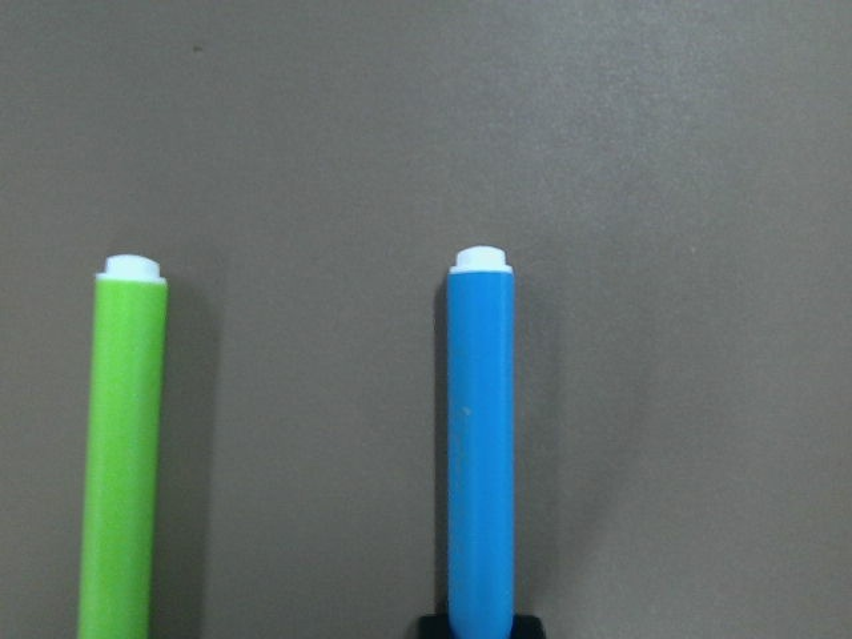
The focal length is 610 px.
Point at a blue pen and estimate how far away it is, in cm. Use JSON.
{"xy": [481, 282], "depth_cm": 14.2}
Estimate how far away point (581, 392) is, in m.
0.155
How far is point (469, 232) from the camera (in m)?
0.155
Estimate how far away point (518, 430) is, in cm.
15.4
